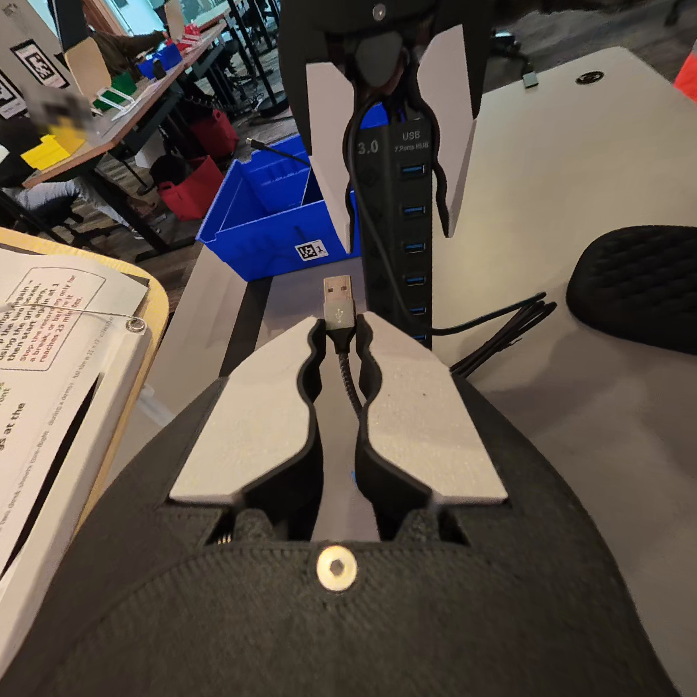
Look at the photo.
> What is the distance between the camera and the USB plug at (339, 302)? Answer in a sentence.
Relative to the camera, the USB plug at (339, 302) sits at a depth of 139 millimeters.
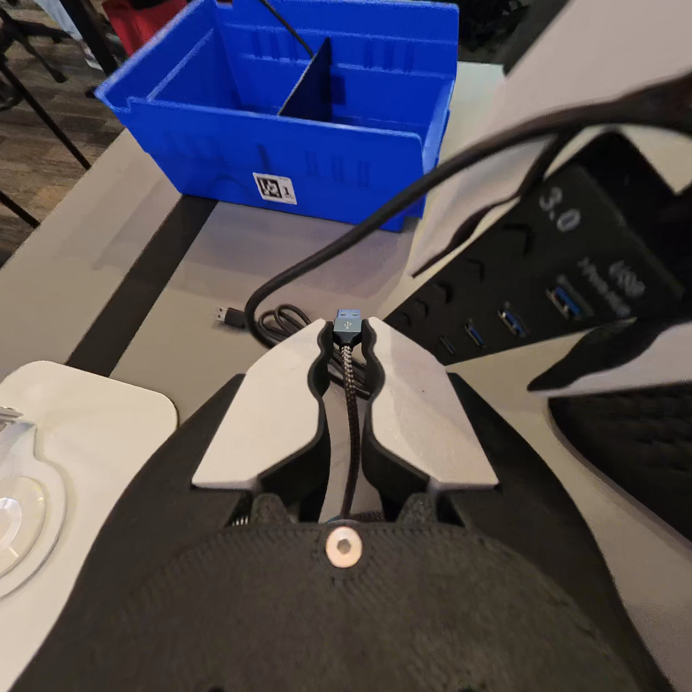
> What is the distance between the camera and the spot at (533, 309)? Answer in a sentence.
Relative to the camera, the spot at (533, 309) sits at a depth of 100 millimeters.
